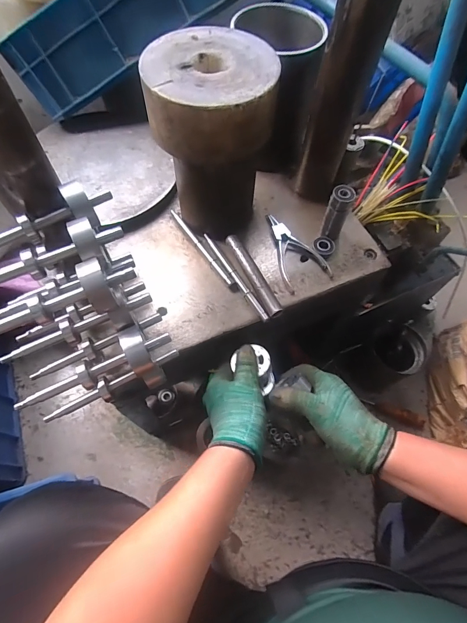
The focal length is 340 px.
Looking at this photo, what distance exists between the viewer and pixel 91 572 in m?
0.291

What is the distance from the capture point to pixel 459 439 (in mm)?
758

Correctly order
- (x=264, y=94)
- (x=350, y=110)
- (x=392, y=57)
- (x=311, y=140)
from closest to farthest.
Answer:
(x=264, y=94) < (x=350, y=110) < (x=311, y=140) < (x=392, y=57)

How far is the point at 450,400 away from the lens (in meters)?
0.788

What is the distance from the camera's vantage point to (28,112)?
774 millimetres

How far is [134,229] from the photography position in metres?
0.530

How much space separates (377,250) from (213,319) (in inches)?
10.90

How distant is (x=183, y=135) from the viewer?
36.4 cm

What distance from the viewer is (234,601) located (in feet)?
1.323

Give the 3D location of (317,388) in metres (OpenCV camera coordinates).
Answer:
(0.104, 0.094, 0.423)

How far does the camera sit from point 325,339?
2.463 feet

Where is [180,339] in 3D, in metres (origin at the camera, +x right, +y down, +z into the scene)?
(-0.070, 0.036, 0.452)

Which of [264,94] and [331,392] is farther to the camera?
[331,392]

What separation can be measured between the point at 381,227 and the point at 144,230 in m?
0.442

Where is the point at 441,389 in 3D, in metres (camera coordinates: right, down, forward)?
(0.497, 0.187, 0.822)

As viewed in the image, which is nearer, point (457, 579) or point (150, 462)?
point (457, 579)

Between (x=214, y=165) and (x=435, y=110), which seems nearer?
(x=214, y=165)

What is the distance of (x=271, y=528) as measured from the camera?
73.6cm

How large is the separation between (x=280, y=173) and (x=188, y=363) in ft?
1.682

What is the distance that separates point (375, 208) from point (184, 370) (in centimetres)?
57.0

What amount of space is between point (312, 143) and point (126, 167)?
0.302 metres

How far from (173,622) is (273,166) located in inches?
23.46

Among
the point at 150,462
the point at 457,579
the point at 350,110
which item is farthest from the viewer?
the point at 150,462
